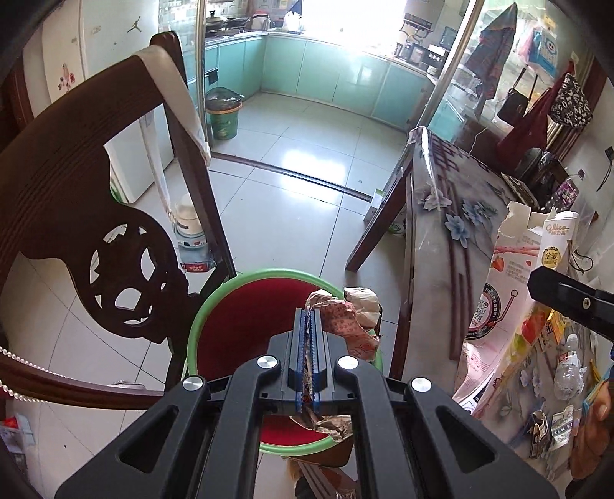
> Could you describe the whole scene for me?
A black gripper reaches over a red bin with a green rim that has crumpled wrappers in it, next to a dark wooden chair with a carved back. On the right is a cluttered table with a flower pattern, and bags hang on the wall beyond it. Past a doorway in the background is a kitchen with shiny turquoise cabinets and a pale tiled floor.
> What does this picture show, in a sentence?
It shows a home seen from above a gripper, with a waste bin, a carved wooden chair and a cluttered table in front of a bright kitchen.
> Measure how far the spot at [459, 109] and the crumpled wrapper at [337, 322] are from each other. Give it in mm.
approx. 1220 millimeters
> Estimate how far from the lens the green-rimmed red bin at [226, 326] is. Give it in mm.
approx. 334 millimeters
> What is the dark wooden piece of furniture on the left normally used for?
It is a chair, used for sitting on.
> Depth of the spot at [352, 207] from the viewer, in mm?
approx. 1361 millimeters
